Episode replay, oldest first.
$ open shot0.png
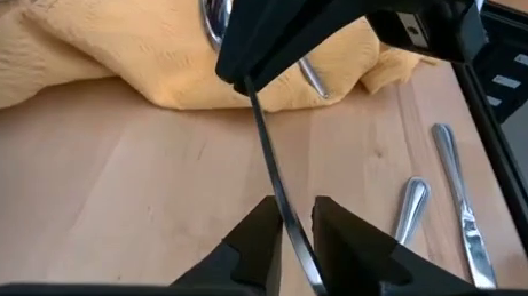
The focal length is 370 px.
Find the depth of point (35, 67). 23.5 cm
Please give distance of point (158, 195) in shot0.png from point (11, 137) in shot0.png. 10.3 cm
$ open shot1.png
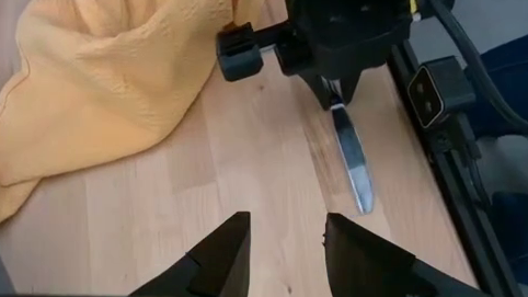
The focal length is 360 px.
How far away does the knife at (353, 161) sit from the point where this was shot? 32.9 cm
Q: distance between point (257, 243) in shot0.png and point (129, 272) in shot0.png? 15.3 cm
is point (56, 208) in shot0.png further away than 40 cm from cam no
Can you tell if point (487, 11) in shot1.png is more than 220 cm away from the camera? no
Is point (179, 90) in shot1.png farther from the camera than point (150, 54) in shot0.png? yes
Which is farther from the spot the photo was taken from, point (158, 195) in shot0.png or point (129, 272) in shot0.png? point (158, 195) in shot0.png
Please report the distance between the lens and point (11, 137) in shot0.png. 23.3 cm
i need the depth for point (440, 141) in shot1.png 32.2 cm
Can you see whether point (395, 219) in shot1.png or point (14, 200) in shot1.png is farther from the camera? point (14, 200) in shot1.png
